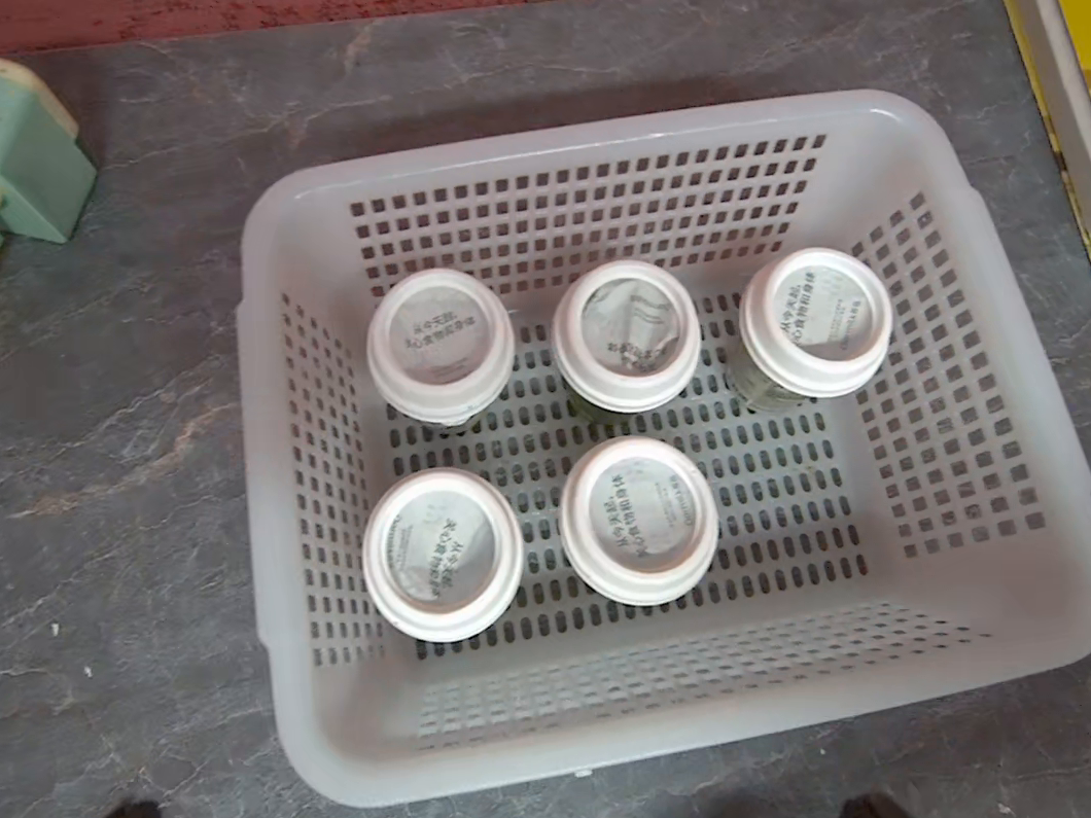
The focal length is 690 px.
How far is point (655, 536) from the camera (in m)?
0.315
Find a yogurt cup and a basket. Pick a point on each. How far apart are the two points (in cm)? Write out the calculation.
Yogurt cup: pixel (642, 524), depth ≈ 31.9 cm
Basket: pixel (910, 575), depth ≈ 37.2 cm
Gap across the image ≈ 15.8 cm
Depth gap = 37.2 - 31.9 = 5.3 cm
Total distance = sqrt(gap across the image^2 + depth gap^2) = sqrt(15.8^2 + 5.3^2) = 16.7 cm
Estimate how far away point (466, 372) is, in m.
0.329
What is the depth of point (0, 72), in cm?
37.4
